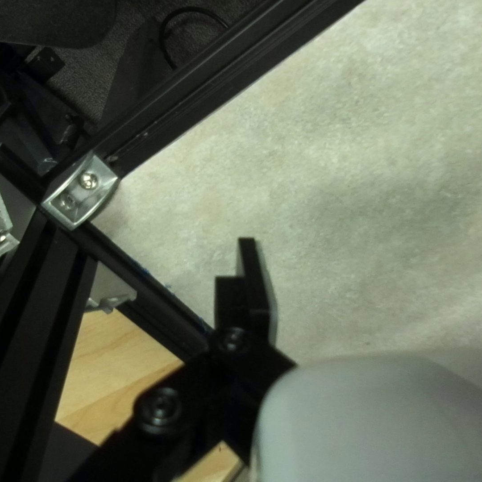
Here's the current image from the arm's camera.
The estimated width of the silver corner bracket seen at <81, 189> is 2.3 cm.
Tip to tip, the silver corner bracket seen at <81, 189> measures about 3.4 cm.
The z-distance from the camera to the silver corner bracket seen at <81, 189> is 22.6 cm.
